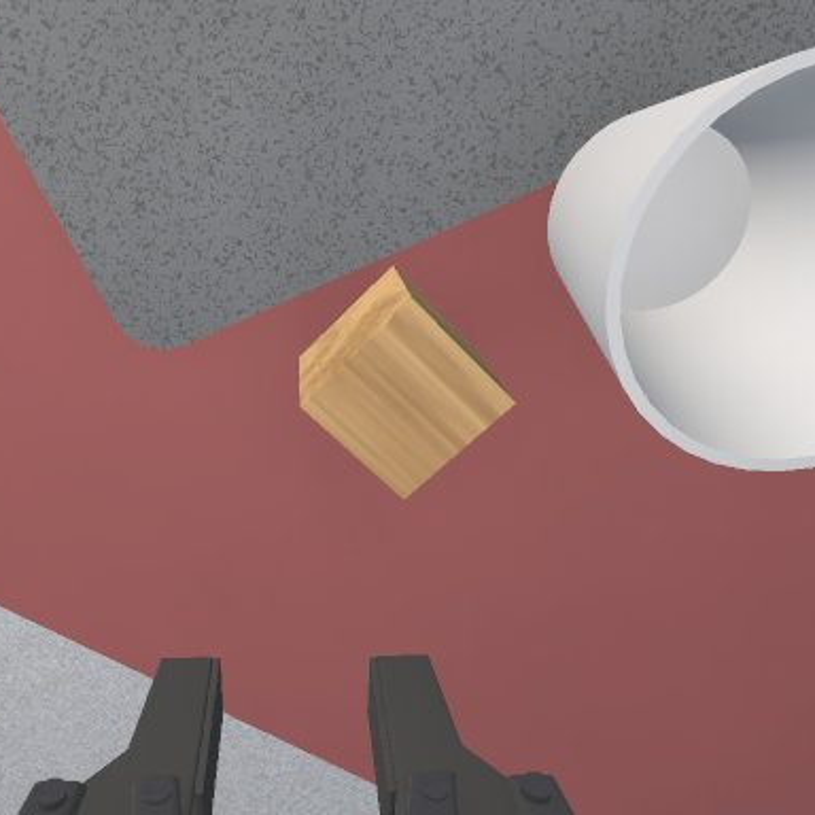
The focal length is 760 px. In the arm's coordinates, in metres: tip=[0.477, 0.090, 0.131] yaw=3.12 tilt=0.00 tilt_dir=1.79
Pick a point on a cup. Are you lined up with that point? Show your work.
Cup: pixel (724, 262)
Where the gripper would land: (294, 420)
Error right in the picture ~ 0.133 m
Error up in the picture ~ 0.055 m
Picture right, in the arm's axes = (cos(yaw), sin(yaw)) = (cos(3.12), sin(3.12)) = (-1.000, 0.022)
Picture up, in the arm's axes = (-sin(yaw), cos(yaw)) = (-0.022, -1.000)
Move = error right * picture right + error up * picture up = 0.133 * (-1.000, 0.022) + 0.055 * (-0.022, -1.000) = (-0.134, -0.052) m
Target = tip + move = (0.477, 0.090) + (-0.134, -0.052) = (0.343, 0.038) m
Length of the move = sqrt((-0.134)**2 + (-0.052)**2) = 0.144 m
Lined up (within 0.02 m)? 0.144 >= 0.02, so no
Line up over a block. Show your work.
Block: pixel (400, 385)
Where the gripper would land: (294, 420)
Error right in the picture ~ 0.029 m
Error up in the picture ~ 0.029 m
Picture right, in the arm's axes = (cos(yaw), sin(yaw)) = (cos(3.12), sin(3.12)) = (-1.000, 0.022)
Picture up, in the arm's axes = (-sin(yaw), cos(yaw)) = (-0.022, -1.000)
Move = error right * picture right + error up * picture up = 0.029 * (-1.000, 0.022) + 0.029 * (-0.022, -1.000) = (-0.030, -0.028) m
Target = tip + move = (0.477, 0.090) + (-0.030, -0.028) = (0.447, 0.062) m
Length of the move = sqrt((-0.030)**2 + (-0.028)**2) = 0.041 m
Lined up before moving (within 0.02 m)? 0.041 >= 0.02, so no
